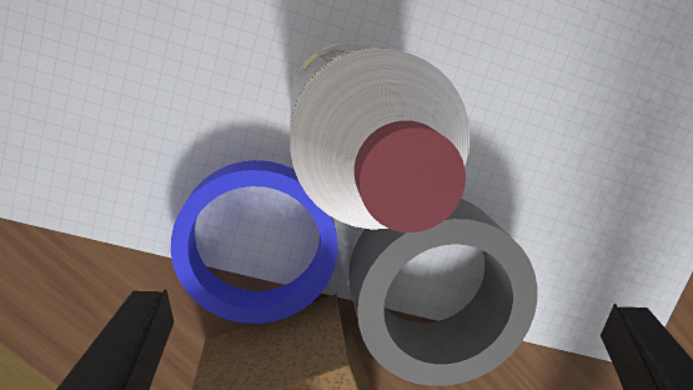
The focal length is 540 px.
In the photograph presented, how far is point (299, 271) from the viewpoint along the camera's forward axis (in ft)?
1.14

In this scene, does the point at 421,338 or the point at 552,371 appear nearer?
the point at 421,338

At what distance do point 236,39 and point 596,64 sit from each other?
8.47 inches

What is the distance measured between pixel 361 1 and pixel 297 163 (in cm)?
14.7

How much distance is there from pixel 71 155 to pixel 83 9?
8.1 cm

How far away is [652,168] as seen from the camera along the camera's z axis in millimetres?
351

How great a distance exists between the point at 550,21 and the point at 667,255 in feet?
0.60

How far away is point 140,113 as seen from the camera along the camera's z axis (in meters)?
0.31

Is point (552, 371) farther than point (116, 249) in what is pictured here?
Yes

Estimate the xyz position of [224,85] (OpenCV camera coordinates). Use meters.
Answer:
(-0.069, -0.062, 0.310)

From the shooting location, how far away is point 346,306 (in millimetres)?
358

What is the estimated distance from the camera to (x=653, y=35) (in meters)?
0.33

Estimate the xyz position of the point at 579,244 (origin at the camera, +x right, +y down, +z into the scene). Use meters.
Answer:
(0.157, 0.033, 0.362)

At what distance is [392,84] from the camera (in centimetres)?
17.8

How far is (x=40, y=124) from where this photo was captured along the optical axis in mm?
306

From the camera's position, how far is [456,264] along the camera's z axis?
1.170 feet

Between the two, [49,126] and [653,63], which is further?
[653,63]

